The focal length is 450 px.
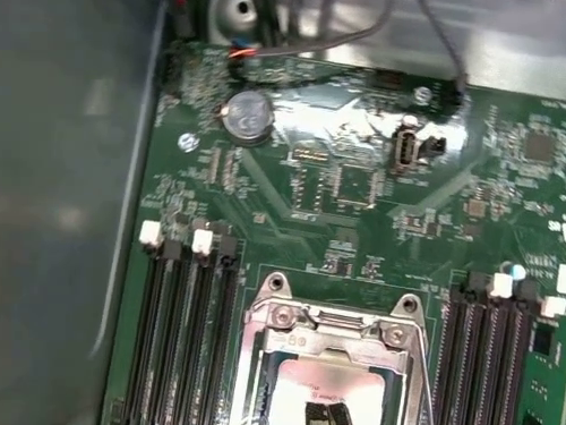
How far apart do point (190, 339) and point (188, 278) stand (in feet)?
0.082

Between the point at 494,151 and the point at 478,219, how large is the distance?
0.097 feet

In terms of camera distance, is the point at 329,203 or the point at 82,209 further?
the point at 329,203

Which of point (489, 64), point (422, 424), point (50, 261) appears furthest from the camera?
point (489, 64)

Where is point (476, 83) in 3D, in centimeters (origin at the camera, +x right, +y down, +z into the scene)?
(8.8, -5.9, 20.2)

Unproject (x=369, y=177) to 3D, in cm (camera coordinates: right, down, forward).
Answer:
(3.6, -1.5, 18.7)

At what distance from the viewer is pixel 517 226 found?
0.597 ft

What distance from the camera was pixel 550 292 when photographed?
17.9cm

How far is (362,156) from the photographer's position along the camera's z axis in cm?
18.8

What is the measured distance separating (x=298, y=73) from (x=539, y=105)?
0.103 metres

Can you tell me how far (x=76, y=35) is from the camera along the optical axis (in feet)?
0.442

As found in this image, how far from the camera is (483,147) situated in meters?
0.186

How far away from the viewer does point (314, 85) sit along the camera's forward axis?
0.192m

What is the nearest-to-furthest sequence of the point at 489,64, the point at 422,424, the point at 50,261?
the point at 50,261 < the point at 422,424 < the point at 489,64

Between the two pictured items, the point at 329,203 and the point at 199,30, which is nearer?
the point at 329,203

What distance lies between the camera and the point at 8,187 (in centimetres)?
11.4

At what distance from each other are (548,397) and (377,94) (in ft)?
0.440

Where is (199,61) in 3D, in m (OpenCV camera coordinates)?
(-0.035, -0.064, 0.195)

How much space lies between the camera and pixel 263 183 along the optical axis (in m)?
0.189

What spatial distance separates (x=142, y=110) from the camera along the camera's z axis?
0.616 feet

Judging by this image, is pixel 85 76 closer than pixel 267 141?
Yes

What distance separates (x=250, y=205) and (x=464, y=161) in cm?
9.2

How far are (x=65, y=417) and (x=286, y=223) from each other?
110mm
